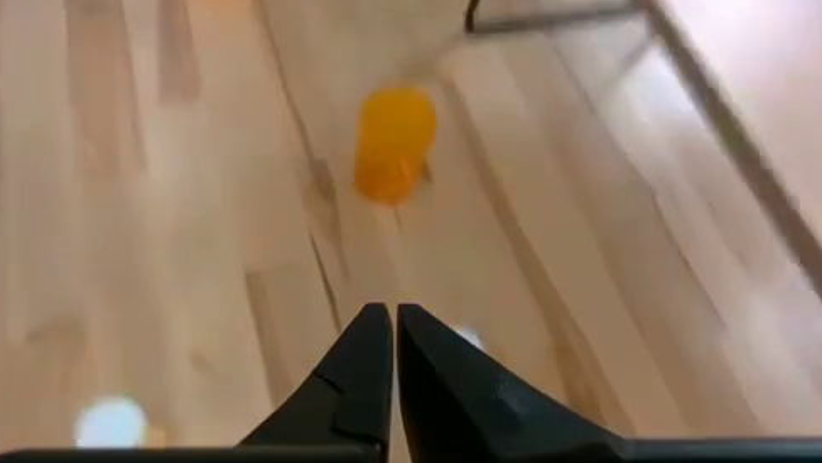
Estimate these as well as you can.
Determine how far the end effector tips are from the orange bottle. [cm] Just the number.
21.1
